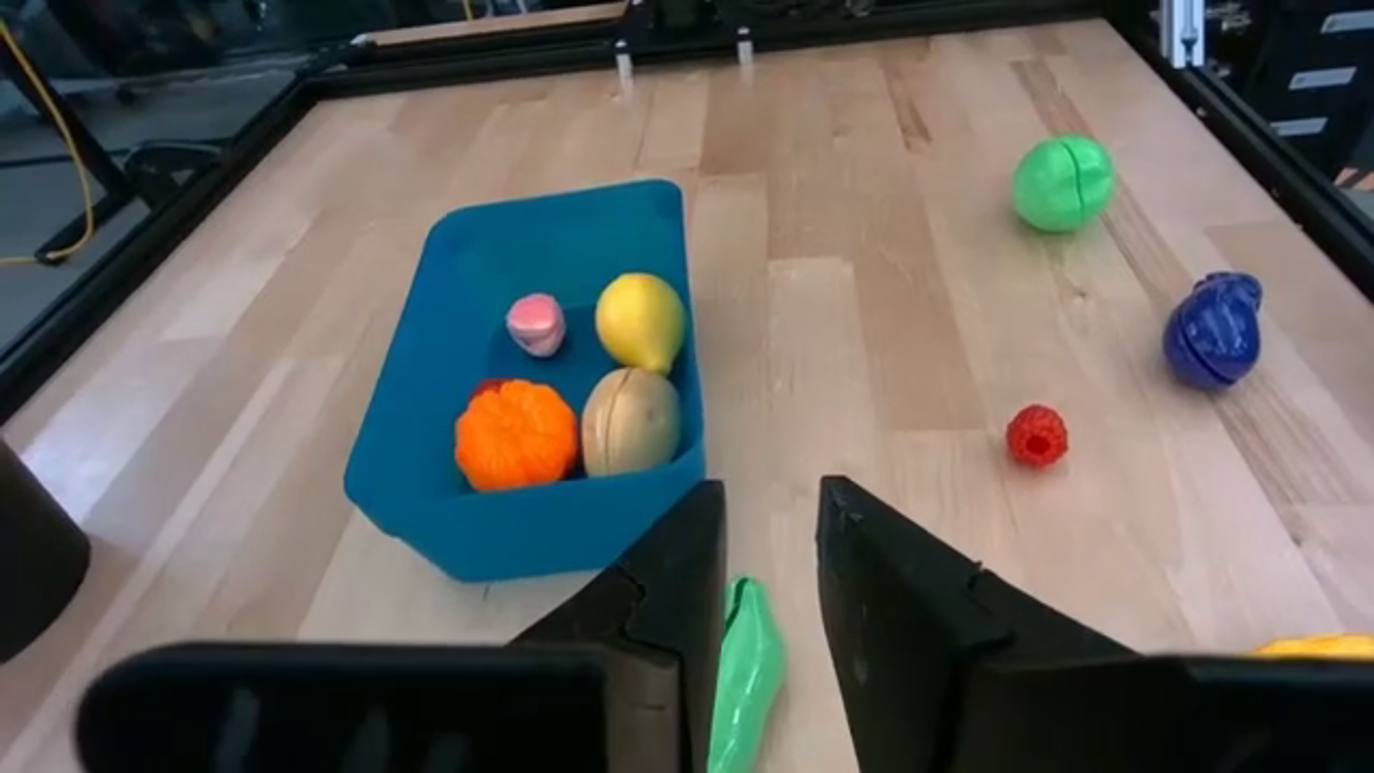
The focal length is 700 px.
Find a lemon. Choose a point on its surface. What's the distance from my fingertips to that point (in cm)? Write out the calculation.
Where the fingertips would meet: at (758, 516), depth ≈ 11.0 cm
Lemon: at (640, 314), depth ≈ 32.2 cm
Forward = object depth − fingertip depth = 32.2 − 11.0 = 21.2 cm
Right of the fingertips ≈ -3.4 cm
Down from the fingertips ≈ -5.6 cm
Straight-line distance = √(forward² + right² + down²) = √(21.2² + (-3.4)² + (-5.6)²) = 22.2 cm
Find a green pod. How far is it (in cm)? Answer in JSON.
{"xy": [752, 647], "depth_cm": 21.6}
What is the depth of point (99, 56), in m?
3.27
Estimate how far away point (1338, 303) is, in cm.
32.5
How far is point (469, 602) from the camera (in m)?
0.27
